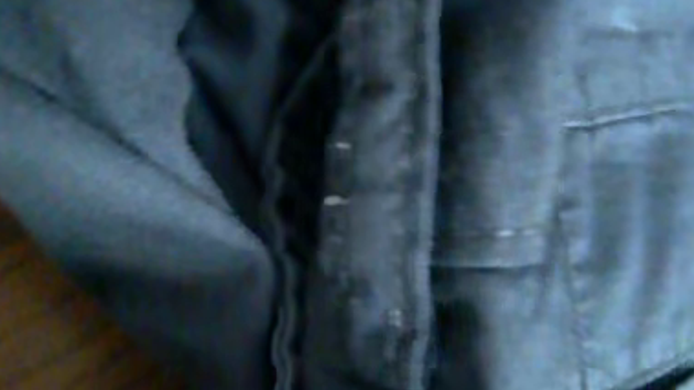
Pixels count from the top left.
depth at the spot at x=141, y=242: 87 mm
range to the spot at x=284, y=61: 103 mm
depth reading for the spot at x=61, y=312: 85 mm
depth to the spot at x=110, y=75: 91 mm
